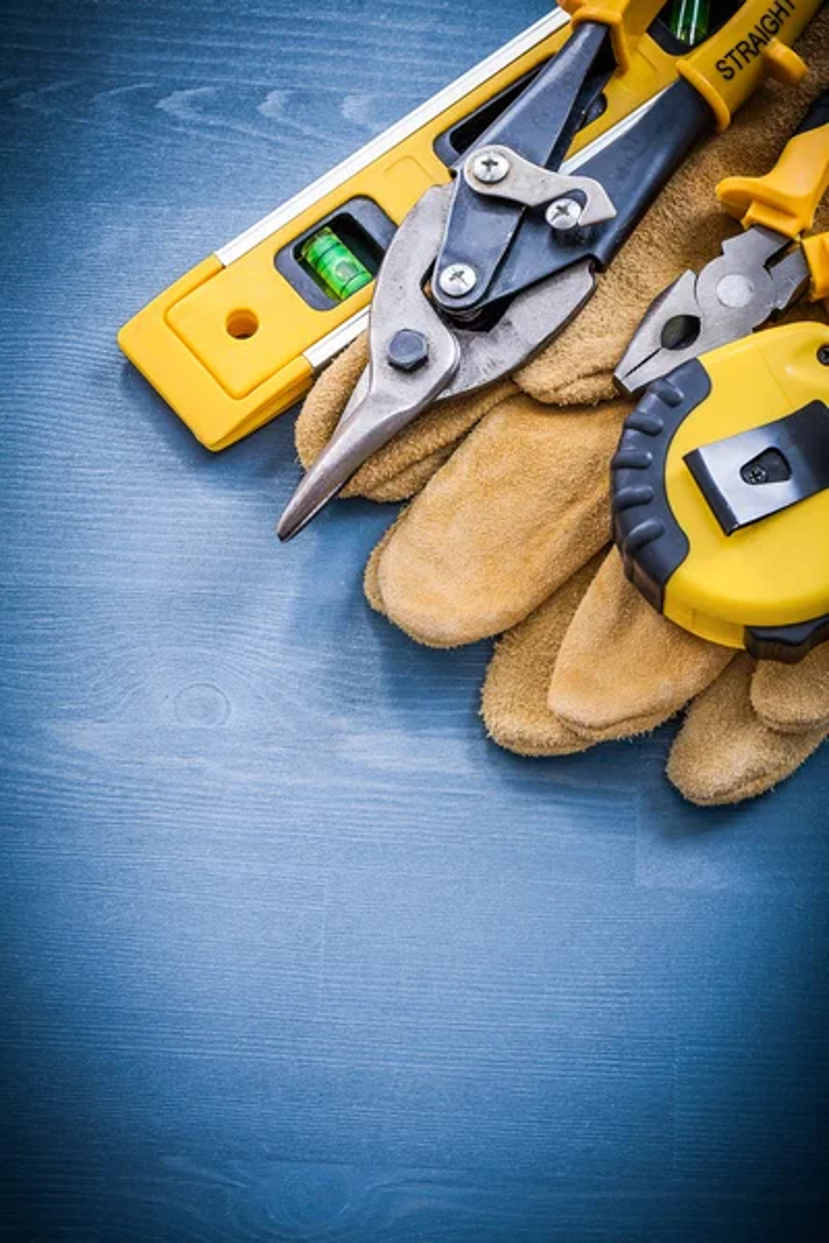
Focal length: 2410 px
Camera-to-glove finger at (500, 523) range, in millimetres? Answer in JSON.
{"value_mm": 568}
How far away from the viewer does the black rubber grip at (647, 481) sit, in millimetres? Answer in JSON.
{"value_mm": 549}
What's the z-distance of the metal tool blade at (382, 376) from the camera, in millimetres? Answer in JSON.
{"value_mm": 562}
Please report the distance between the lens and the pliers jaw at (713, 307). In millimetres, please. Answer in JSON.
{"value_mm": 567}
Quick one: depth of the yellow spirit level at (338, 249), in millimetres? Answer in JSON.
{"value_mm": 597}
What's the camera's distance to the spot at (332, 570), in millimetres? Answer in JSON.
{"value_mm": 595}
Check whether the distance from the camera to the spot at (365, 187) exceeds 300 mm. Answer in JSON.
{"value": true}
